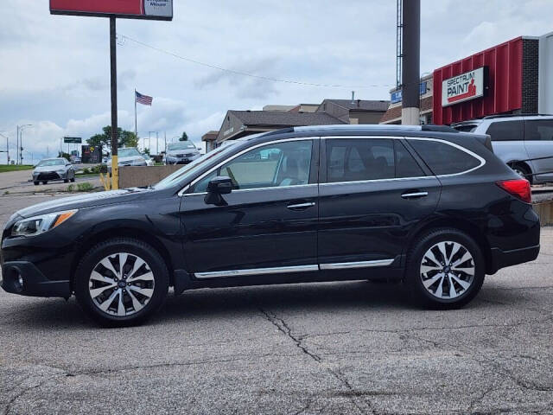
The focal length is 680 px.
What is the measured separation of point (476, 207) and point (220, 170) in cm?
244

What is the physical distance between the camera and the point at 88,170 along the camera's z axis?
56469 mm

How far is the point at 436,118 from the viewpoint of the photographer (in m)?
33.9

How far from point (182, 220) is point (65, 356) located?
1554 mm

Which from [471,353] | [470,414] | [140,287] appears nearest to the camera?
[470,414]

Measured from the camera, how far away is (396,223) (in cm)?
632

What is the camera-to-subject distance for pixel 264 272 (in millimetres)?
6066

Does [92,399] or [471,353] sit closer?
[92,399]

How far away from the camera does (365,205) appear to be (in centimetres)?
628

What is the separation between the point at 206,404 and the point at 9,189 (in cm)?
3325

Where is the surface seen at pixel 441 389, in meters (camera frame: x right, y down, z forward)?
(0.99, 1.09, 4.10)

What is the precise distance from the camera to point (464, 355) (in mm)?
4836

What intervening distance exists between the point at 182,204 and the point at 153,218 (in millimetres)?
284

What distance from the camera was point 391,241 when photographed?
632cm

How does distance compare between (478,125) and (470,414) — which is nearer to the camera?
(470,414)

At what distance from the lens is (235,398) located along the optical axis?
156 inches

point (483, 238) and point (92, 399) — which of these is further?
point (483, 238)

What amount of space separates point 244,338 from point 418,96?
23818 millimetres

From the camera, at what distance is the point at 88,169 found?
189 ft

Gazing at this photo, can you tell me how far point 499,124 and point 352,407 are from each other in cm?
1384

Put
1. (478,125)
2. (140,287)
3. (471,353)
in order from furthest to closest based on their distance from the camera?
(478,125)
(140,287)
(471,353)

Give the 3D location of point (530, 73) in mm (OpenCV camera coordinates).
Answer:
(9927, -5241, 26672)

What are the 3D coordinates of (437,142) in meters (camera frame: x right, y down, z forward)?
(1.59, -0.64, 6.73)
